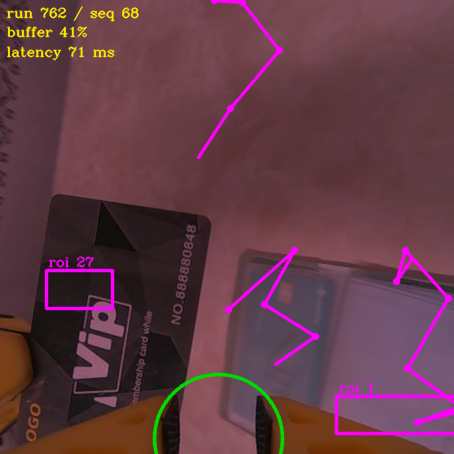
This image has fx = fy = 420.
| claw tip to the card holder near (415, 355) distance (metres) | 0.113 |
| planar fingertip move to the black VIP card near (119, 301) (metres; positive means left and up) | (0.028, 0.009) |
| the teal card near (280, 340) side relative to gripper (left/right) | right |
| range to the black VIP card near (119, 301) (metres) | 0.119 |
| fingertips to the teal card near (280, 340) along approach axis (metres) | 0.116 |
